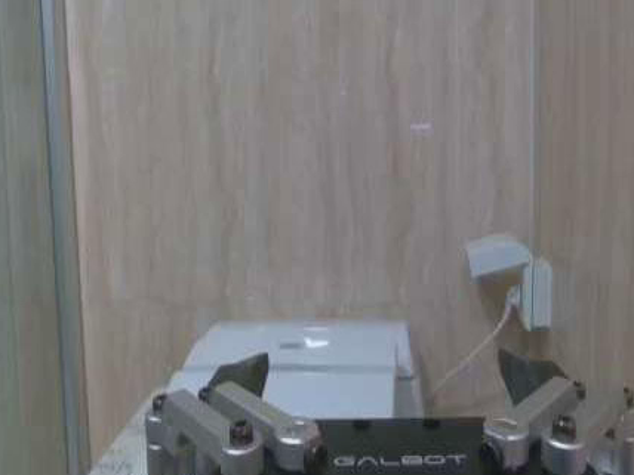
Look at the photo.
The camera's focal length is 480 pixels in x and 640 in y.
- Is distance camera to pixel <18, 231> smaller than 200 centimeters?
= Yes
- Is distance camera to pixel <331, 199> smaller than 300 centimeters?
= Yes
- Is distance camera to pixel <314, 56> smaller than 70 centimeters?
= No
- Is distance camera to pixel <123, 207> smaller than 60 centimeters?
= No
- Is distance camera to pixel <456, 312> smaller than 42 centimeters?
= No
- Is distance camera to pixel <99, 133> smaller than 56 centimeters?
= No
